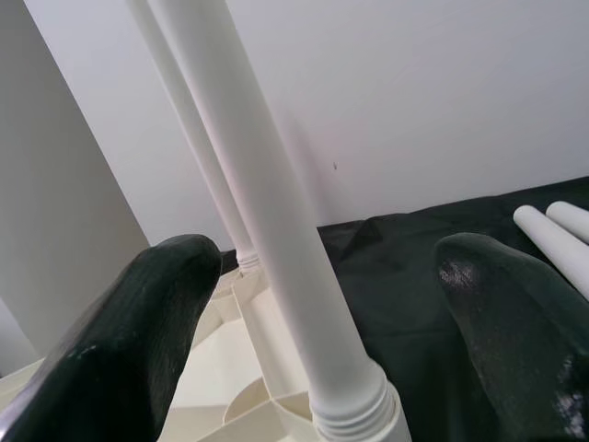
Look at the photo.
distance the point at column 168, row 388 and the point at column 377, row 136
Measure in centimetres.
Around 57.3 cm.
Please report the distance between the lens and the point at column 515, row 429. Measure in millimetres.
Around 71 mm.
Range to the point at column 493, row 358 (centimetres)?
Around 7.9 cm.
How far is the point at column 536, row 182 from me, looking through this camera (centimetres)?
Around 54.2 cm.
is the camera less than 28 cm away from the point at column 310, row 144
No.
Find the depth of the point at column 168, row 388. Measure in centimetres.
Around 7.2 cm.
